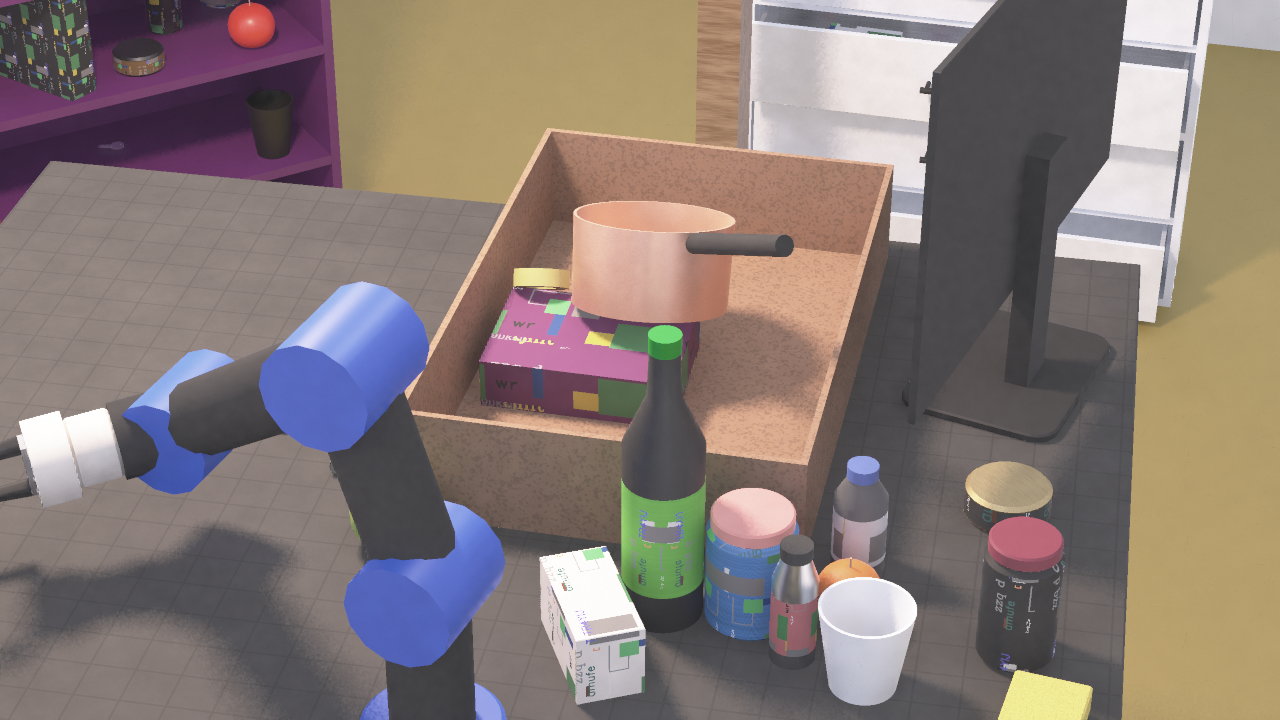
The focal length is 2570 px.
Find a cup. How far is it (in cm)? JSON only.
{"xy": [865, 637], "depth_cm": 222.2}
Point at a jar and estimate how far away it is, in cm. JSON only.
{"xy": [1020, 594], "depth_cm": 226.1}
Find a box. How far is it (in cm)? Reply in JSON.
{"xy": [571, 359], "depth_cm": 264.2}
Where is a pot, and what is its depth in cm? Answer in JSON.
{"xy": [659, 260], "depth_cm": 261.5}
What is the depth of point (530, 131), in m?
5.048
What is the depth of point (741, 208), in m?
2.938
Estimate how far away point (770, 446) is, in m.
2.612
